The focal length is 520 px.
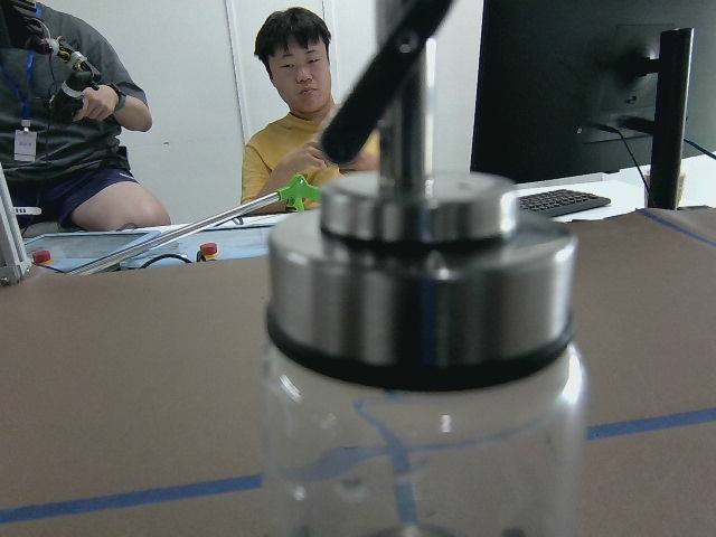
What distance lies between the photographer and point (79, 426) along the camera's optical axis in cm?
33.1

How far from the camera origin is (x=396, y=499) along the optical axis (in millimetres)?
238

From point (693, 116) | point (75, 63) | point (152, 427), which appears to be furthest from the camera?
point (75, 63)

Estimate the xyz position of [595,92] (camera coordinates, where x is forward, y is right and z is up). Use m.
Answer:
(0.769, 0.352, 0.260)

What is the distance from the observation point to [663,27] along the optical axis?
0.76 m

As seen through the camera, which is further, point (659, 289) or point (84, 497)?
point (659, 289)

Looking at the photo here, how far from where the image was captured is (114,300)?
0.54 meters

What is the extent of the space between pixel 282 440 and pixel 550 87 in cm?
65.6

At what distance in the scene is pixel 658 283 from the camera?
47.7 centimetres

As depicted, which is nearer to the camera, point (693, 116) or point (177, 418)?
point (177, 418)

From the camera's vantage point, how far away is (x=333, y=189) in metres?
0.33

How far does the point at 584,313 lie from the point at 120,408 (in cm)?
36.2

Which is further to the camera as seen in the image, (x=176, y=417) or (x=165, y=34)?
(x=165, y=34)

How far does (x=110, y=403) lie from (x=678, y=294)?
1.529 ft

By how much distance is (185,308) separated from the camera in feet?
1.66

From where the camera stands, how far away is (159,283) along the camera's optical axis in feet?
1.89

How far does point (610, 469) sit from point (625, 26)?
0.71m

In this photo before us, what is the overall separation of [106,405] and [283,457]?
150mm

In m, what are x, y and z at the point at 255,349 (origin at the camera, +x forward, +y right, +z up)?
(0.413, -0.083, -0.066)

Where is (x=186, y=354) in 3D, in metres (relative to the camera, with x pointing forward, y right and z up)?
(0.415, -0.139, -0.070)

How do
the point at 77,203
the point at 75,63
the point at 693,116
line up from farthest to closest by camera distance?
the point at 77,203
the point at 75,63
the point at 693,116

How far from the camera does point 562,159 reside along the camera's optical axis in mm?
797

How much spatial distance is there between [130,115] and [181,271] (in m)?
1.19
